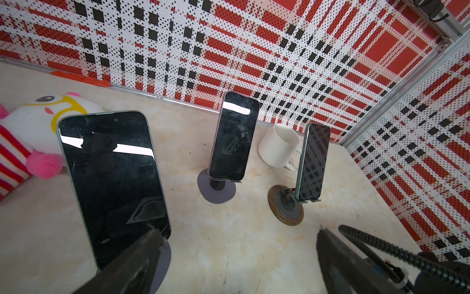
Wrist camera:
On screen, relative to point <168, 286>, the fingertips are higher.
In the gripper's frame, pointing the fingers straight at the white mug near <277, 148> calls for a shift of 0.104 m to the right and 0.107 m down.
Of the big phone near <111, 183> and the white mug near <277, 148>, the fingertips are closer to the big phone.
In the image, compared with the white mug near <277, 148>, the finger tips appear lower.
